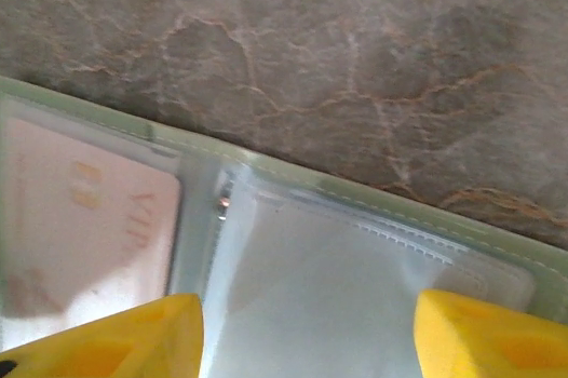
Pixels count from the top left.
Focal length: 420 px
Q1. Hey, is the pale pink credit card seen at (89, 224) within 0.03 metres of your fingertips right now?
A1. No

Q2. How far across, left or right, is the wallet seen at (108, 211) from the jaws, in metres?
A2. 0.051 metres left

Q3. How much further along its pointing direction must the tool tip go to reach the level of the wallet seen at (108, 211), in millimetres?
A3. 22 millimetres

